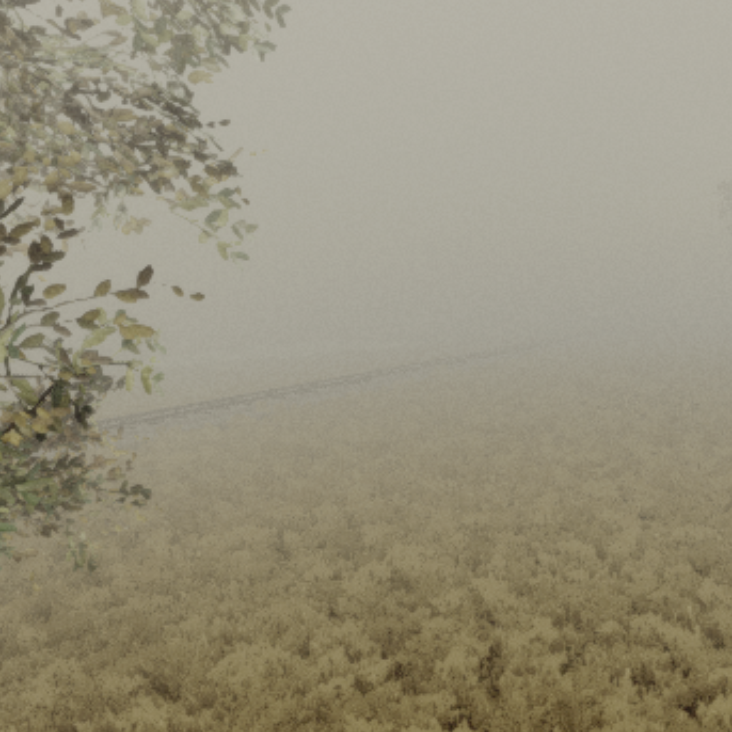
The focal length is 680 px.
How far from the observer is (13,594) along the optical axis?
13229 mm

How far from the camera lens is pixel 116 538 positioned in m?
15.1

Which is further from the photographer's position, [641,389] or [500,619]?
[641,389]

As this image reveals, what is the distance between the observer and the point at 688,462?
17762 millimetres

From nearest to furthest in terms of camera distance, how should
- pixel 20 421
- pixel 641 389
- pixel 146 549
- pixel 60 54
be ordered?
pixel 20 421 → pixel 60 54 → pixel 146 549 → pixel 641 389

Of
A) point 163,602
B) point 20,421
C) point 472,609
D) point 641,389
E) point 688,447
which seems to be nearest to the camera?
point 20,421

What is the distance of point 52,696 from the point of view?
29.6ft

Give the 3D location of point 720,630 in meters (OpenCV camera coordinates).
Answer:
(5.14, 3.88, 8.90)

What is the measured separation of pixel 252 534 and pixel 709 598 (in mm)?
8799

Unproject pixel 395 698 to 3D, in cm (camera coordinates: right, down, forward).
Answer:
(36, 388, 766)

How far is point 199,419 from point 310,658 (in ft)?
69.1

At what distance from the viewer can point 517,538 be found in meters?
12.5

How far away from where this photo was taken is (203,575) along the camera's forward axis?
504 inches

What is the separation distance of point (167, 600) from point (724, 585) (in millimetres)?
9052

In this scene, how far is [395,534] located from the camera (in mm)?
14152

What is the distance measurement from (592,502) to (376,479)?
607 cm

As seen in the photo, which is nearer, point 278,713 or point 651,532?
point 278,713

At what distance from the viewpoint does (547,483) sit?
16539 mm

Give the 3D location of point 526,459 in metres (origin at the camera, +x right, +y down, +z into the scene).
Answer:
(4.63, 2.75, 18.89)

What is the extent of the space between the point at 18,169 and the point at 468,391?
29663mm

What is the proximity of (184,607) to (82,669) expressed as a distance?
187 centimetres

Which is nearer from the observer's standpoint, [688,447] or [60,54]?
[60,54]

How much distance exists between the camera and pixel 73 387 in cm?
1094
